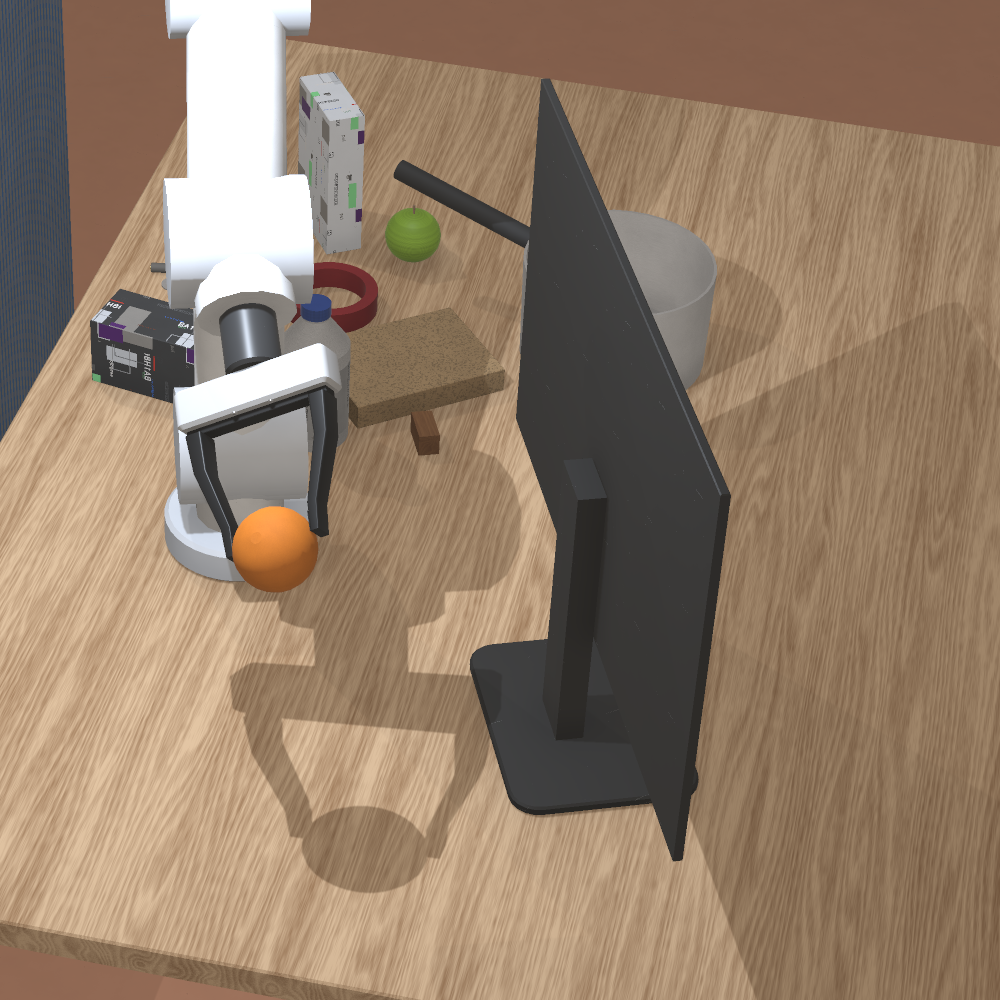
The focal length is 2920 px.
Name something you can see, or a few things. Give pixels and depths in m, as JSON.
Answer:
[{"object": "block", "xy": [425, 433], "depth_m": 2.912}, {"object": "monitor", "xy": [609, 526], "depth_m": 2.434}]

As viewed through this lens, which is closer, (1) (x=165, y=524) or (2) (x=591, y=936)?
(2) (x=591, y=936)

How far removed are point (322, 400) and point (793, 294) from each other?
0.964 m

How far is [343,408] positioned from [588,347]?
506mm

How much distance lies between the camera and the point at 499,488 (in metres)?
2.887

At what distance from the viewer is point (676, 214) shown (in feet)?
10.840

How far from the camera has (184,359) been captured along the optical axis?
2926 millimetres

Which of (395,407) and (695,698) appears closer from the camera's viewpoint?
(695,698)

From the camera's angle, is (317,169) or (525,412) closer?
(525,412)

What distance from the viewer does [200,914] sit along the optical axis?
2411mm

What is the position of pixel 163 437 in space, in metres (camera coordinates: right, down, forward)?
(-0.336, -0.062, 2.921)

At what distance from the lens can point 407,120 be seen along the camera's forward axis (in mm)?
3434

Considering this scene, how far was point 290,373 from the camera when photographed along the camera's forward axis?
2372 mm

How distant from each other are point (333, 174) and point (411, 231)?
4.10 inches

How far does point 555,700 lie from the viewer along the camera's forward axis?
8.447 feet

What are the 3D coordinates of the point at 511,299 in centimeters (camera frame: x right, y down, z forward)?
(1.2, -21.6, 315.0)

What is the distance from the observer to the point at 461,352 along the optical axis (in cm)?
301.9

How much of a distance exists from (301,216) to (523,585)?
51.3 cm
